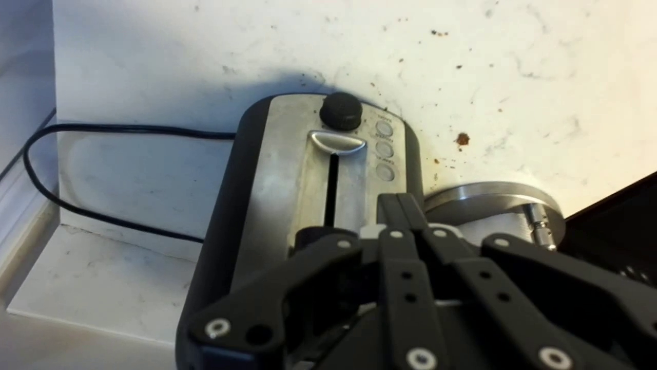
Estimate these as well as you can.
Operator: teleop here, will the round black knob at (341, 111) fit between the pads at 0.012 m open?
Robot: no
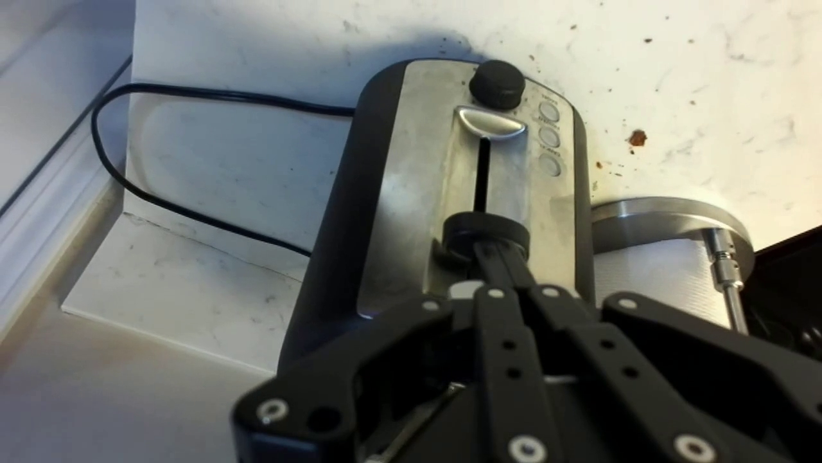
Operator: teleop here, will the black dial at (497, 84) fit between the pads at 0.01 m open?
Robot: no
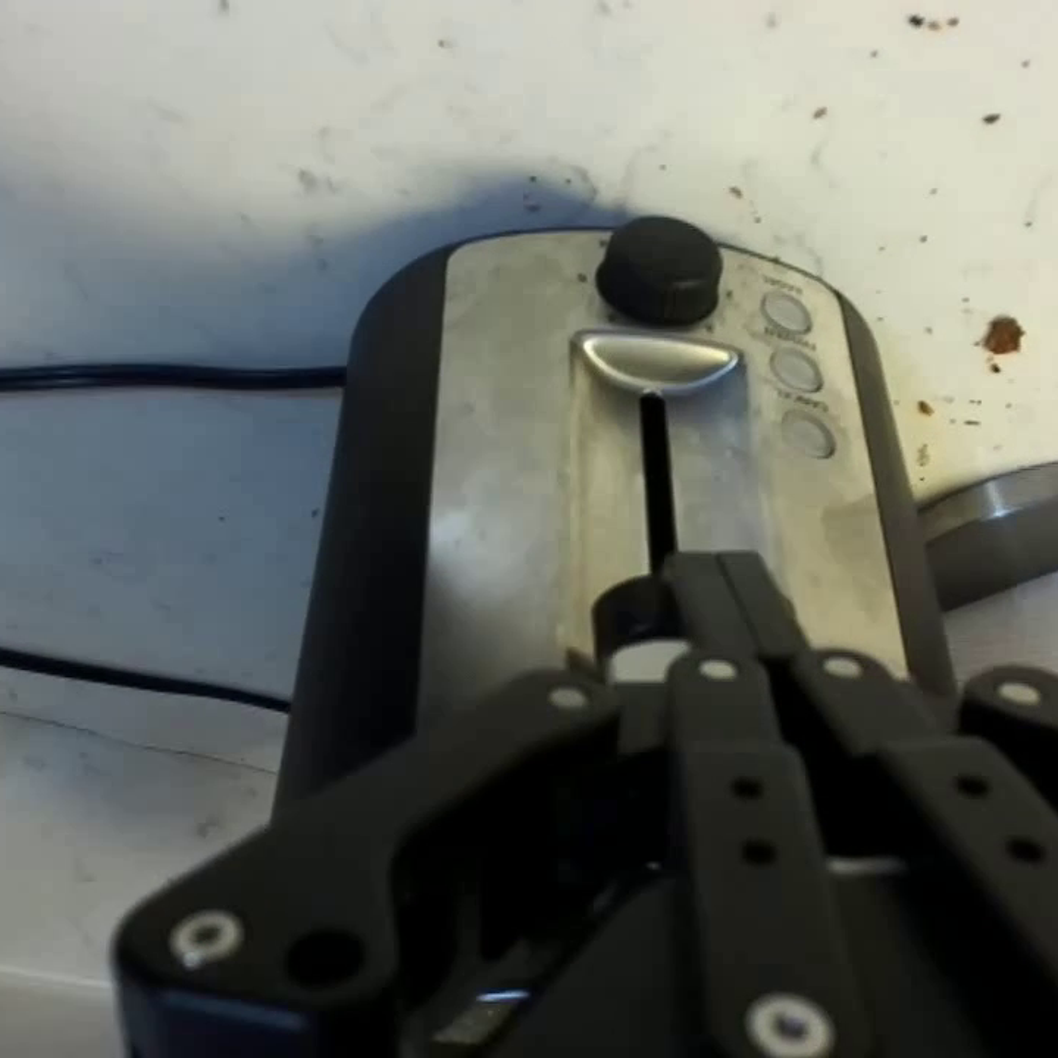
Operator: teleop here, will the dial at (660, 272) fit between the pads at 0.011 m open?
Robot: no
